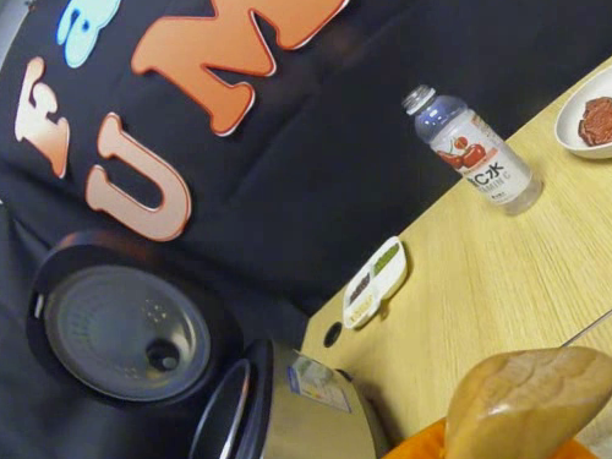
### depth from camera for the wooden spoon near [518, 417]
approximately 6.6 centimeters

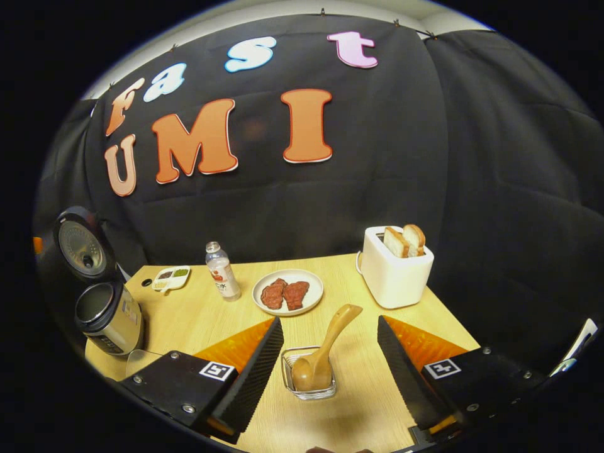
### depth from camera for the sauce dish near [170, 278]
approximately 64.0 centimeters

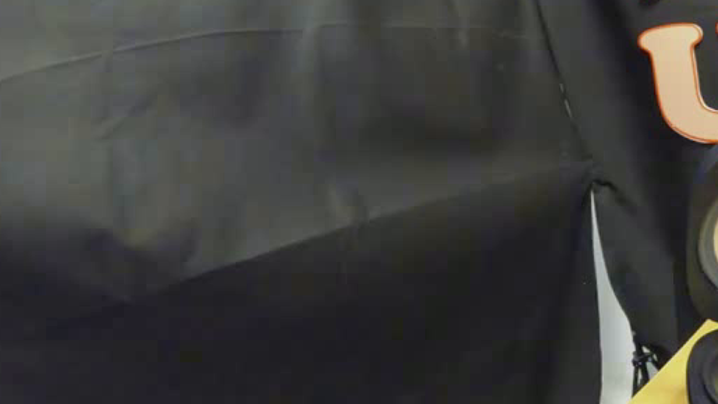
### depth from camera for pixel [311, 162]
approximately 71.1 centimeters

